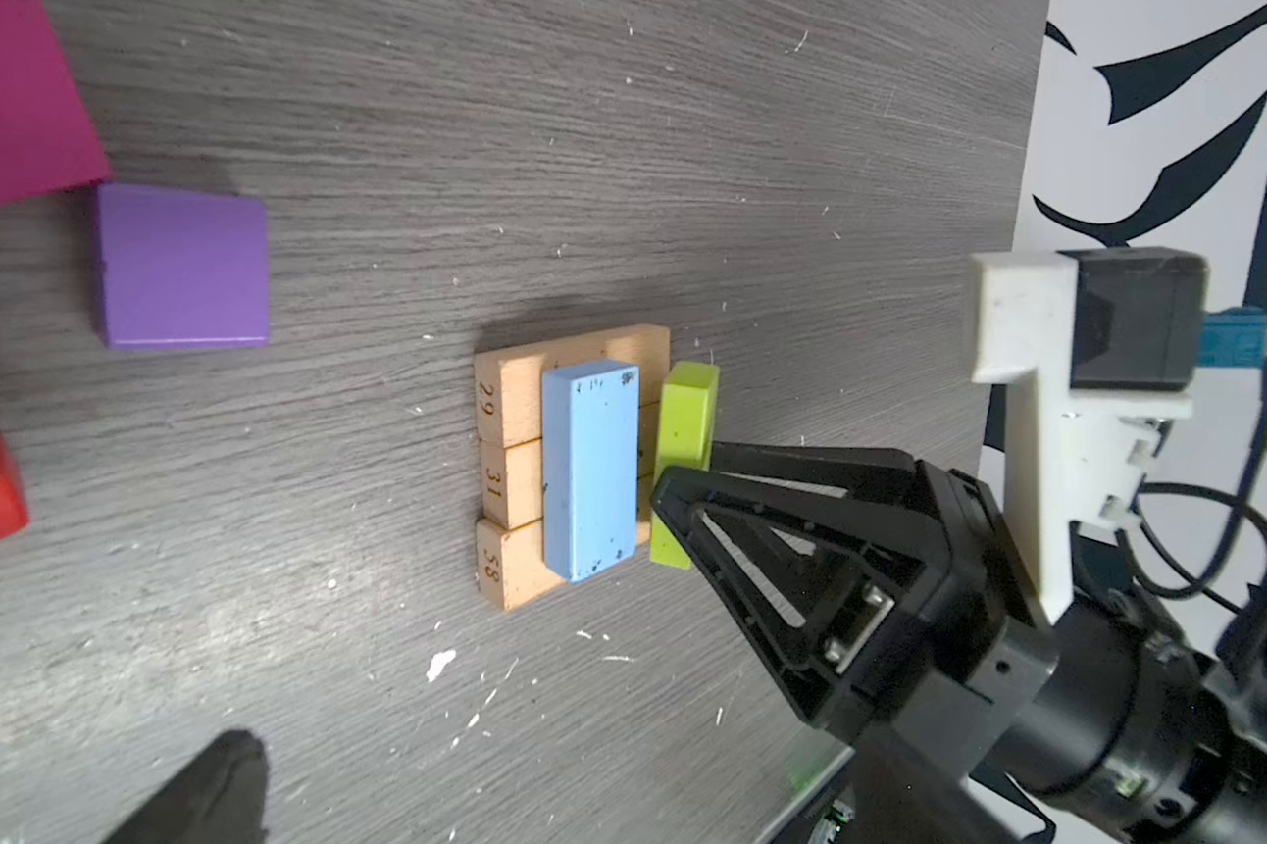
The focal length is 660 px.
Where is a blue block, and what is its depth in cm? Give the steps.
Pixel: (589, 398)
Edges: (590, 363), (590, 574)
Size in pixels = 574 - 363 = 211 px
Actual size ≈ 6.2 cm
Depth = focal length · actual size / size in pixels = 660 · 6.2 / 211 = 19.4 cm
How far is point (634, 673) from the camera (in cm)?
28.0
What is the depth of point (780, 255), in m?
0.300
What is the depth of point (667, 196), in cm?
24.3
